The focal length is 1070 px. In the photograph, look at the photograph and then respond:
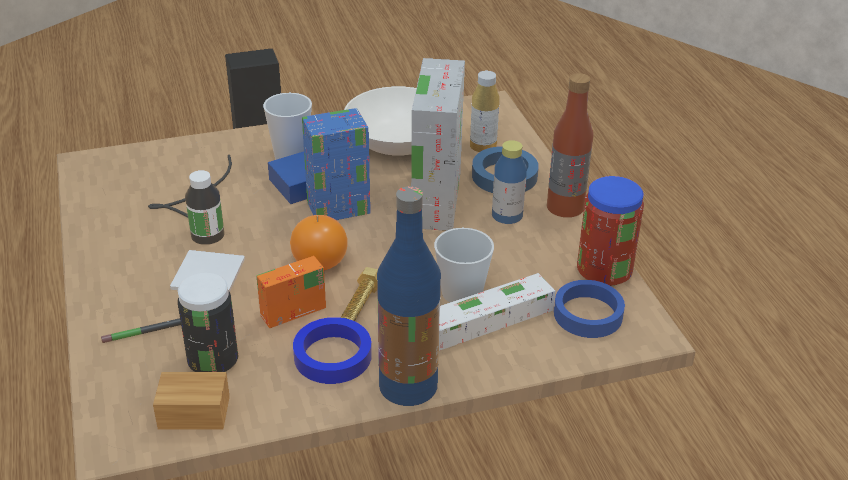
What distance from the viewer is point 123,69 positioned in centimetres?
392.9

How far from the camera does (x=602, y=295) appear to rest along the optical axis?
152.3 centimetres

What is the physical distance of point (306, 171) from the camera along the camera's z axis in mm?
1666

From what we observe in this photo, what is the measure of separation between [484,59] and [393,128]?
2211mm

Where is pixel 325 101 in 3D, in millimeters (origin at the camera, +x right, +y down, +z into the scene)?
(-346, -486, 3763)

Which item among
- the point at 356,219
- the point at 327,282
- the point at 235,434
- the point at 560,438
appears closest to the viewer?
the point at 235,434

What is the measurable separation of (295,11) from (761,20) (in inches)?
71.02

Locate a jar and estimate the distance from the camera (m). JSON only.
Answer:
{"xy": [610, 230], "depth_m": 1.489}

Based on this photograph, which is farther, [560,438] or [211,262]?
[560,438]

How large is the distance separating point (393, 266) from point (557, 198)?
50.1 centimetres

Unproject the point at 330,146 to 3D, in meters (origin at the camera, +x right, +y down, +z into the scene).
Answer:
(-0.139, -0.139, 1.591)

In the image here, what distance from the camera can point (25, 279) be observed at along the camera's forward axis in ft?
9.73

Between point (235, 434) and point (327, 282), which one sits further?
point (327, 282)

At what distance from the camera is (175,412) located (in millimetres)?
1306

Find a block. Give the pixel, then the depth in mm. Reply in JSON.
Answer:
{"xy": [191, 400], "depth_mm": 1304}

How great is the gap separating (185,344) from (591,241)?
57.6 cm

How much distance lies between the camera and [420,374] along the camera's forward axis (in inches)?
52.42

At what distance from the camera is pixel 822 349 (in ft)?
9.12

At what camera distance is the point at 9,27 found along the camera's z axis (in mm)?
4059
